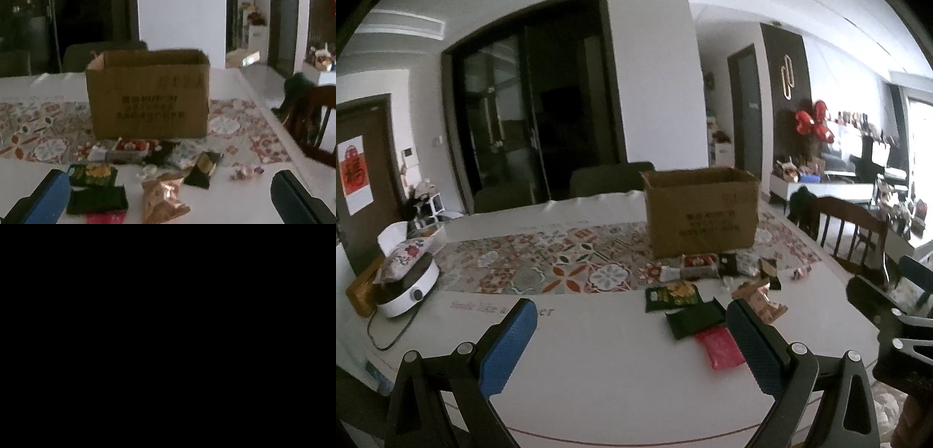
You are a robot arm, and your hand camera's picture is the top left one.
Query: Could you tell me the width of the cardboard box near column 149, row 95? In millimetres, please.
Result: 227 mm
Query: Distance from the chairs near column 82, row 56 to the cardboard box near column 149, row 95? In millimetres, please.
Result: 636 mm
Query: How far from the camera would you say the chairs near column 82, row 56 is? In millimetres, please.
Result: 966 mm
